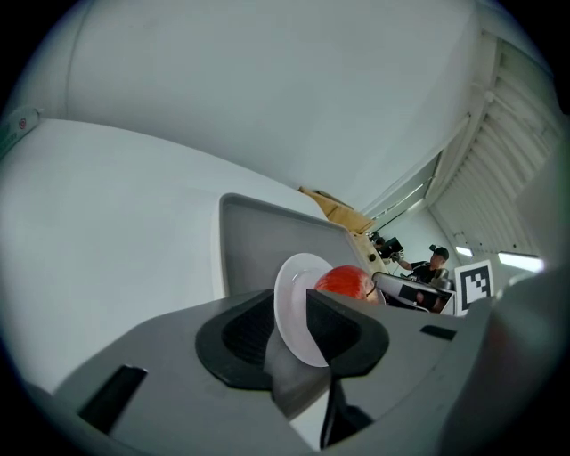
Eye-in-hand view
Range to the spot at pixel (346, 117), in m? 0.406
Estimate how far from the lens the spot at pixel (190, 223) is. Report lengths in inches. 5.9
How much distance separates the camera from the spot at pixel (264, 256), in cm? 17.0
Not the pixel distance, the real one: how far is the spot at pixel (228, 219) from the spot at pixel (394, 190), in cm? 153.3
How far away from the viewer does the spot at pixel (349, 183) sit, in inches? 31.8
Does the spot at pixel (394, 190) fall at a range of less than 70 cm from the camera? no
